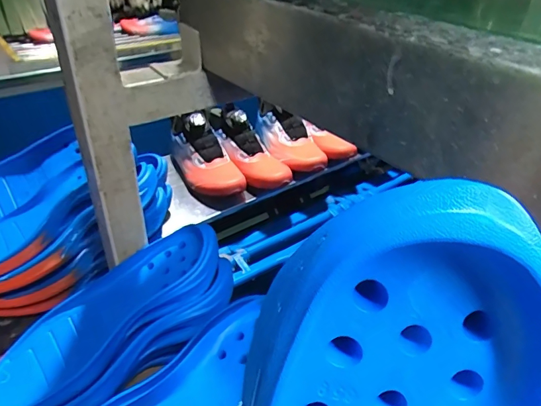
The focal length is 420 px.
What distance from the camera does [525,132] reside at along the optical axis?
0.654ft

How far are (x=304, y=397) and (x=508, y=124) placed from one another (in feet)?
0.534

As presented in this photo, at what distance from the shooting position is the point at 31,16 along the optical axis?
6.313 feet

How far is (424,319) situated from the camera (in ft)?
0.386

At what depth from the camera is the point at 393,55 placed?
237 millimetres

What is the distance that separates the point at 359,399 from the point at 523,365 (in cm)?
4.5

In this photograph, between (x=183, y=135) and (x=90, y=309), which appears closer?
(x=90, y=309)

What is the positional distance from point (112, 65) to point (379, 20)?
22.4 cm

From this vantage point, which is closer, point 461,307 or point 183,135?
point 461,307

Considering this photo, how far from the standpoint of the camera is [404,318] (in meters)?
0.118

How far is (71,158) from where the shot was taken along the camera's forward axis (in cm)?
59.8

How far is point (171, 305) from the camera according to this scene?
17.17 inches

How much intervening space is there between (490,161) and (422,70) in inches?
2.35

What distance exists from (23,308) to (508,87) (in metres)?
0.552

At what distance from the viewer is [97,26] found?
0.331 m

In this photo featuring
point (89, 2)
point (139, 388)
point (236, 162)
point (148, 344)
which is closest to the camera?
point (89, 2)

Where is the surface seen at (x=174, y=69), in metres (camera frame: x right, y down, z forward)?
(-0.093, -0.129, 0.403)

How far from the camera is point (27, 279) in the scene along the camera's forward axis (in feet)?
1.616

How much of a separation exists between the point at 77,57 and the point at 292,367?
317mm

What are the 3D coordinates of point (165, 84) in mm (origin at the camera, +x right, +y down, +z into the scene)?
(-96, -109, 384)

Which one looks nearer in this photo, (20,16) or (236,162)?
(236,162)

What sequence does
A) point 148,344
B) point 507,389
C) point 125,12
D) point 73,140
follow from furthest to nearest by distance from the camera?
point 125,12, point 73,140, point 148,344, point 507,389

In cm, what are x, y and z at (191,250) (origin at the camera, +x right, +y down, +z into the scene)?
(-8.7, 5.2, 46.0)
